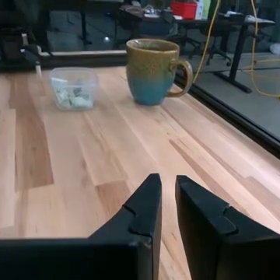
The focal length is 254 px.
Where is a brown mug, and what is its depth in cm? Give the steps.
Location: (154, 70)
Opposite edges: (126, 71), (192, 71)
Size in pixels = 192 - 126 = 66 px
Physical size ≈ 12.5 cm
Depth = focal length · physical size / size in pixels = 254 · 12.5 / 66 = 48.1 cm
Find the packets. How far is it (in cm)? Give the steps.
Location: (77, 95)
Opposite edges: (55, 93), (89, 93)
Size in pixels = 89 - 55 = 34 px
Physical size ≈ 5.9 cm
Depth = focal length · physical size / size in pixels = 254 · 5.9 / 34 = 44.1 cm
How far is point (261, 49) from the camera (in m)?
4.52
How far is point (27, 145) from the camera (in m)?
0.37
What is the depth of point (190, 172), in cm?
35.1
